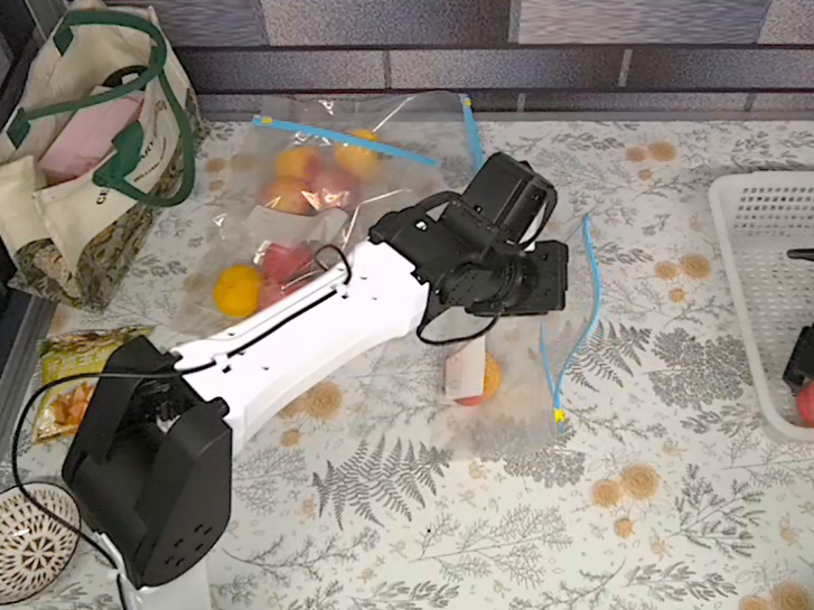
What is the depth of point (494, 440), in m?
0.916
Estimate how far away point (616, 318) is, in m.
1.019
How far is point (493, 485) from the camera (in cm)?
88.6
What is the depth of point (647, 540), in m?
0.847
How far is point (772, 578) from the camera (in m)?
0.824
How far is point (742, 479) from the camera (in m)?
0.886
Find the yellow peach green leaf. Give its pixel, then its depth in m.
(356, 157), 1.101 m
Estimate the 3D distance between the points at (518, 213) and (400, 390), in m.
0.378
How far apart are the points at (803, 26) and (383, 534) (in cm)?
88.3
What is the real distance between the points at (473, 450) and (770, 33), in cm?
72.7
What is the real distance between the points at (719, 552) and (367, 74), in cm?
78.0
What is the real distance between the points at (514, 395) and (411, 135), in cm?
45.4
